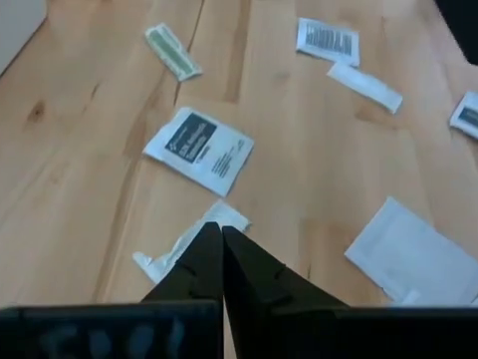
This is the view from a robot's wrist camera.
**Question:** If the two vertical halves of the frame changed places, would the green strip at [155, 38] be found to the right of the centre line?
**Answer:** yes

**Question:** Is the right half of the image free of the green strip?
**Answer:** yes

